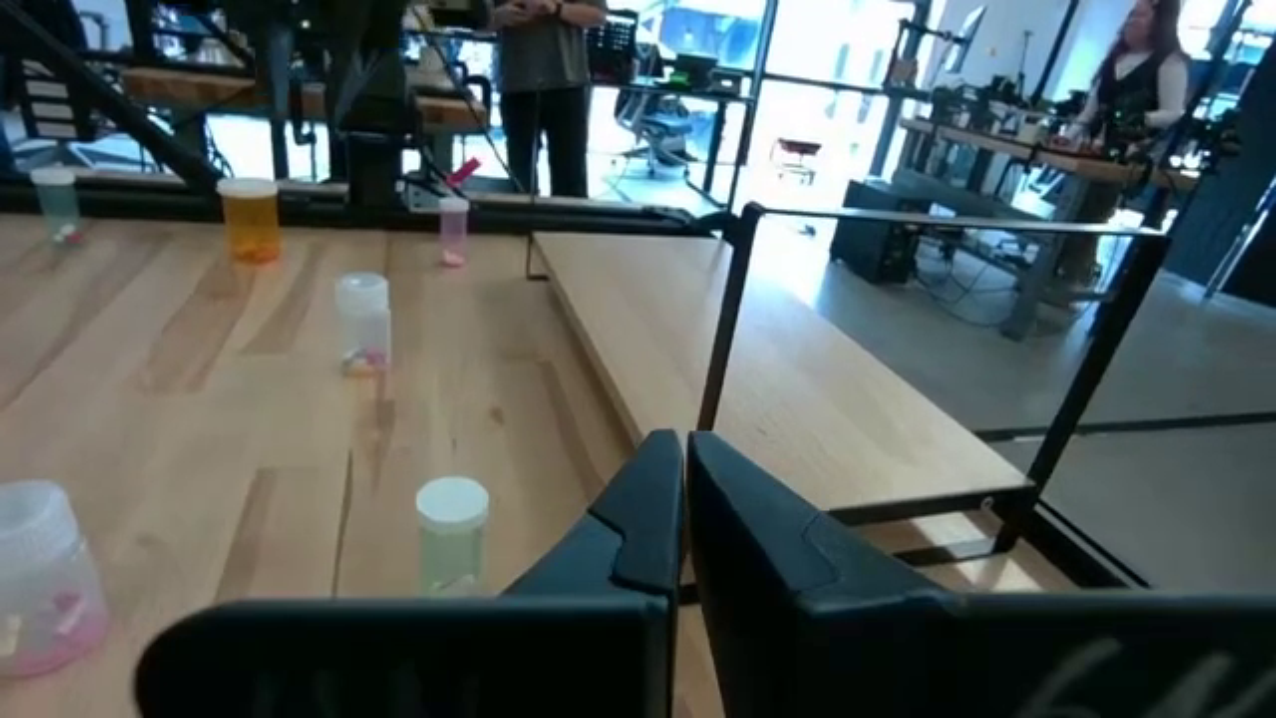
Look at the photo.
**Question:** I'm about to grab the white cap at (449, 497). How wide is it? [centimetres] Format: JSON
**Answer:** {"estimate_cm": 2.5}

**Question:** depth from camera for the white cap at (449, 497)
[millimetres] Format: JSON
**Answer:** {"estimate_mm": 244}

